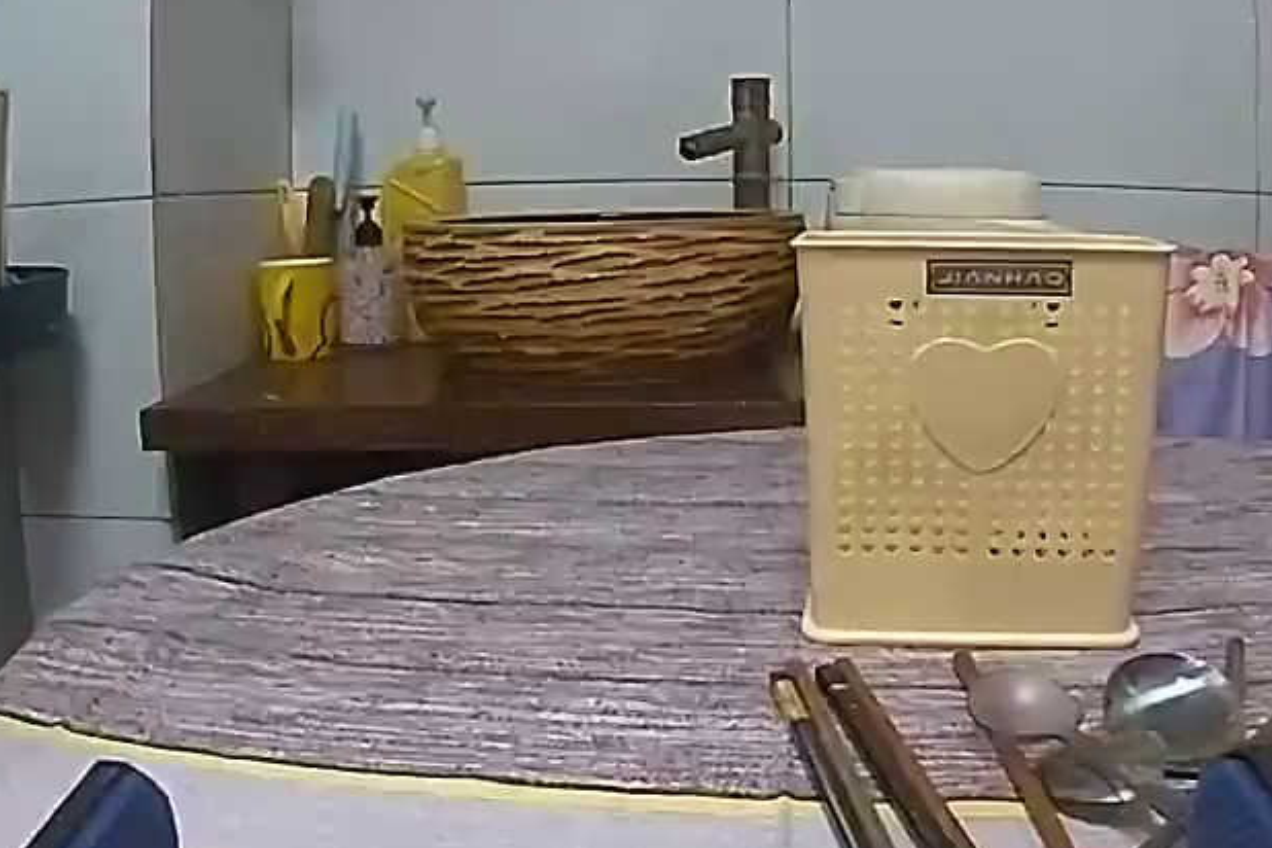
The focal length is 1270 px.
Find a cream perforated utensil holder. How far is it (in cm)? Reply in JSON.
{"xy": [982, 379], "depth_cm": 45.2}
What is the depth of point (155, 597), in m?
0.524
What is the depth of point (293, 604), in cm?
52.4
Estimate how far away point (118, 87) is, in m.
1.041
